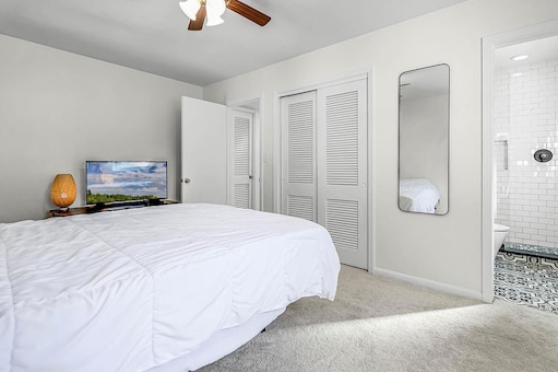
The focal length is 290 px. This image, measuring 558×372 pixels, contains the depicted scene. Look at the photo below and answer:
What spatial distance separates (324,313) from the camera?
2.26 m

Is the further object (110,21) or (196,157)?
(196,157)

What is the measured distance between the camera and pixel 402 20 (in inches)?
110

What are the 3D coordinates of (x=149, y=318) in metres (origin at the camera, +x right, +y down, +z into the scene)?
(-0.49, 0.49, 1.09)

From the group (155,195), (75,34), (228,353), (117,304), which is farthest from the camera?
(155,195)

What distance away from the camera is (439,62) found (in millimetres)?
2648

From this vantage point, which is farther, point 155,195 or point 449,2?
point 155,195

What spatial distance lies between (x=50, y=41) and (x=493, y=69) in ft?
14.7

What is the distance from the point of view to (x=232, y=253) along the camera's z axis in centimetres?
142

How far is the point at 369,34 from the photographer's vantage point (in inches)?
120

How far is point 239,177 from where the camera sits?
471 centimetres

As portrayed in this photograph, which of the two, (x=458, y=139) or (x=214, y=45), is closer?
(x=458, y=139)

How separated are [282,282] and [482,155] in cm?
206

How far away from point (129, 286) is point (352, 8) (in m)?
2.77

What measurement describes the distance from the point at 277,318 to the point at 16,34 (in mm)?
3889

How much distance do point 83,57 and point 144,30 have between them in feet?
4.14

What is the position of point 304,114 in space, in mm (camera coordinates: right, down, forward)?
(328, -953, 3775)

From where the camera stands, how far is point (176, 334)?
117 cm

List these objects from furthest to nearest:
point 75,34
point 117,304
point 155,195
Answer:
point 155,195
point 75,34
point 117,304

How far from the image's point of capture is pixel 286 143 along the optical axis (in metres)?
3.97

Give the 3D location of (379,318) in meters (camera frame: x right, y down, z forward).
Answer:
(0.74, 0.98, 2.20)

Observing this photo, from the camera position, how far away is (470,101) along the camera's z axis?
8.24 feet

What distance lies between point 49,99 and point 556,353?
5047mm
